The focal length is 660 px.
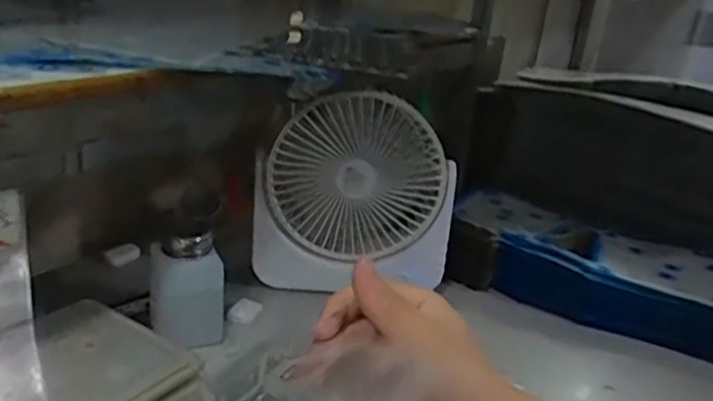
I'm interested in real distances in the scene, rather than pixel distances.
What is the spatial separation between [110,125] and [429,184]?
0.345 m

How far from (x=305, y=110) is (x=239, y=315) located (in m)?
0.196

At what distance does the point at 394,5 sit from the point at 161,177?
408mm

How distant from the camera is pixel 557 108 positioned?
84.1 centimetres

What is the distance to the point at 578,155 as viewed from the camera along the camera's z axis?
0.879 metres

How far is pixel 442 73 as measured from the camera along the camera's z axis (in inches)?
32.00

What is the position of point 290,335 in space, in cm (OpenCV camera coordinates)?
(-6.0, 12.2, 59.4)

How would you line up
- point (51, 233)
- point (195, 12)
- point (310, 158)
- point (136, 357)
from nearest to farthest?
point (136, 357) → point (310, 158) → point (51, 233) → point (195, 12)

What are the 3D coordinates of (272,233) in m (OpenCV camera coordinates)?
(-0.082, 0.032, 0.641)

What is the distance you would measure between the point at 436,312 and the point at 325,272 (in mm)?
288

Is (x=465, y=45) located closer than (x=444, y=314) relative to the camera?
No

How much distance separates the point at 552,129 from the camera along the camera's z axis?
0.861 metres

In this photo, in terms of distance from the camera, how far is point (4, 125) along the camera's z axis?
313 millimetres

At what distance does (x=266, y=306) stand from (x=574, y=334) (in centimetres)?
30.4

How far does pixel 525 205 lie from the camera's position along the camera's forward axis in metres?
0.790

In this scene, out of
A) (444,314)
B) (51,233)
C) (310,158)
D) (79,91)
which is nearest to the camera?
(79,91)

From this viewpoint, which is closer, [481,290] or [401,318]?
[401,318]

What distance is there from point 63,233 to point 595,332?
56.0 cm

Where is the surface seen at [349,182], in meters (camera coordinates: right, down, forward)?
(-0.007, -0.017, 0.620)

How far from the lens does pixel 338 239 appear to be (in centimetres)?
66.0

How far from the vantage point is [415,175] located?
645 mm

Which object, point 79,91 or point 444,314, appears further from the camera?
point 444,314

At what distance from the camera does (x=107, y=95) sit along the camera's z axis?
35.1 cm
